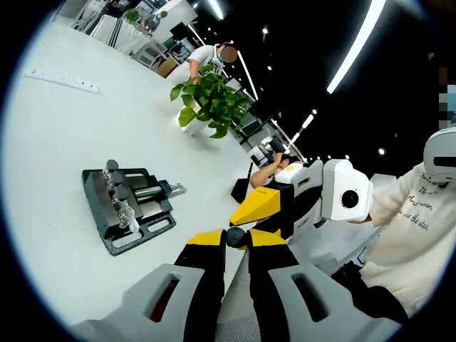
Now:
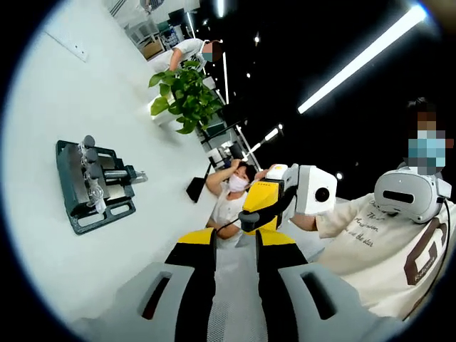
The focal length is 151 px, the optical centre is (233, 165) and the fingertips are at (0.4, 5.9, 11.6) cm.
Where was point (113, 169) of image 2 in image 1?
[146, 187]
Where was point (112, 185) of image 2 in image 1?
[145, 203]
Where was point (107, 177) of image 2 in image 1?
[139, 196]
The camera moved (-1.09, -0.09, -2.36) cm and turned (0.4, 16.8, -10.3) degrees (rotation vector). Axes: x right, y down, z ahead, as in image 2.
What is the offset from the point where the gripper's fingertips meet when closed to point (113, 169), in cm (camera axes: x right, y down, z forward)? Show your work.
Match in image 1: (146, 187)
Lens distortion: too large to triangulate
Depth: about 19.9 cm
Right of the camera: about -20.6 cm
Down from the camera: about 0.7 cm
Offset = (right, down, depth) - fingertips = (-20.6, 0.7, 19.9) - (0.4, 5.9, 11.6) = (-21.0, -5.2, 8.3) cm
If I closed now, would that point be between the fingertips? no
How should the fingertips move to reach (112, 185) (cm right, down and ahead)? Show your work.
Match in image 1: (145, 203)
Lens distortion: too large to triangulate
Depth: about 18.7 cm
Right of the camera: about -19.9 cm
Down from the camera: about 3.4 cm
Offset = (right, down, depth) - fingertips = (-19.9, 3.4, 18.7) - (0.4, 5.9, 11.6) = (-20.3, -2.5, 7.1) cm
If I closed now, would that point be between the fingertips? no
